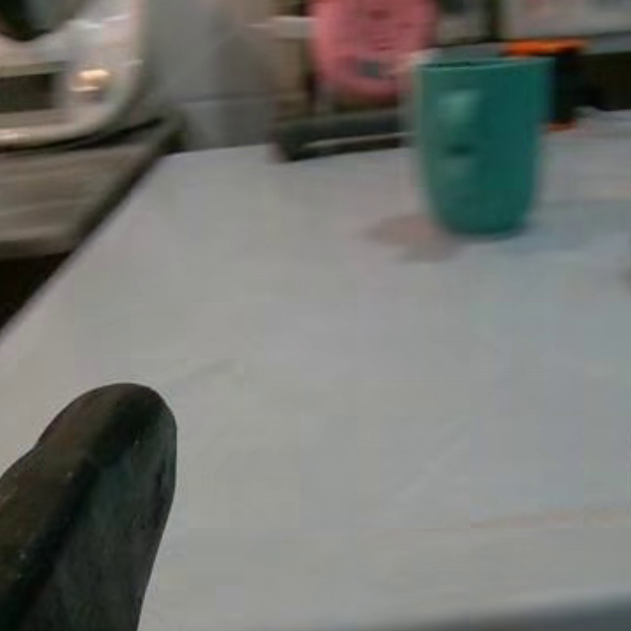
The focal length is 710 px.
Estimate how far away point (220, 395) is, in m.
0.276
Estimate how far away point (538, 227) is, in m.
0.441
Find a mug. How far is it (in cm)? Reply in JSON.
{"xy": [479, 119], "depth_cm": 37.9}
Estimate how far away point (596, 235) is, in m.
0.419
